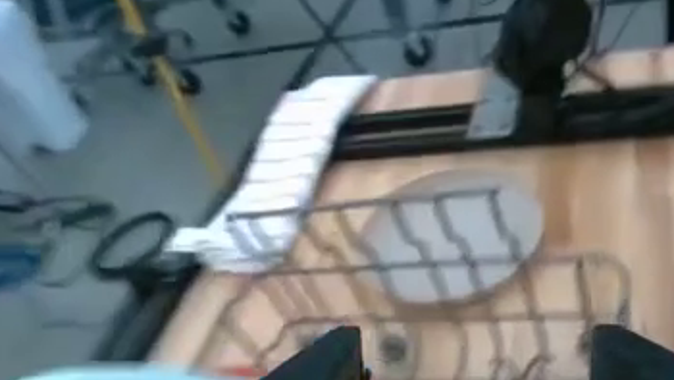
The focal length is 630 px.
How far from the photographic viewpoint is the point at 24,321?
7.143 feet

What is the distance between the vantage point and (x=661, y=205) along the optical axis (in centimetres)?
55.3

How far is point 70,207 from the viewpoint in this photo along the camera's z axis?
2667mm

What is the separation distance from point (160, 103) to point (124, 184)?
66.1cm

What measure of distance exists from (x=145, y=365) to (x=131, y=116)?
8.962 ft

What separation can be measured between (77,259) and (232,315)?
1.898m

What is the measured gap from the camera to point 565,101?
26.68 inches

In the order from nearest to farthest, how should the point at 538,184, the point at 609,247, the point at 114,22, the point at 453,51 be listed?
the point at 609,247
the point at 538,184
the point at 453,51
the point at 114,22

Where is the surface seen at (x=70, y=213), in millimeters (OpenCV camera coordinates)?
(-1034, 100, 2626)

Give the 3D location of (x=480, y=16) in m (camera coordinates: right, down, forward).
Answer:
(0.619, -0.737, 2.681)

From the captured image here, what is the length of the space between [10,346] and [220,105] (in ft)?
4.374

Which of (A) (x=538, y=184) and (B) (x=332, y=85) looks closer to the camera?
(A) (x=538, y=184)

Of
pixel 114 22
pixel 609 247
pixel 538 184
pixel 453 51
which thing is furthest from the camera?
pixel 114 22

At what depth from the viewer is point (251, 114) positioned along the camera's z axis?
2780 mm

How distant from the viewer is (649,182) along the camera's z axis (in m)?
0.580

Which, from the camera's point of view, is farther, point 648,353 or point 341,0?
point 341,0

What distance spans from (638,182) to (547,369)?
23.4cm

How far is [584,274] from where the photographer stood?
52.3cm

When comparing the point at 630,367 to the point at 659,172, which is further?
the point at 659,172

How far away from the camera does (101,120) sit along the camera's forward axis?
10.763 feet

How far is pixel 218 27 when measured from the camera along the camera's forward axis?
3.633 metres

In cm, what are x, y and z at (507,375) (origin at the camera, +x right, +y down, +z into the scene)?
(13.5, 14.7, 47.2)

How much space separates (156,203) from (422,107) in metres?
1.852
